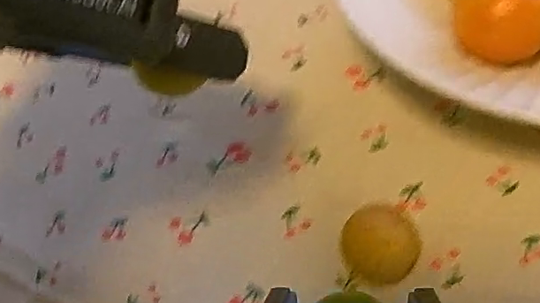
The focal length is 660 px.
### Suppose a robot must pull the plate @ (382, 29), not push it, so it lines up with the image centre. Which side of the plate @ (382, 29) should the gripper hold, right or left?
Left

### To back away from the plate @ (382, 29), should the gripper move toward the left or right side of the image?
Left

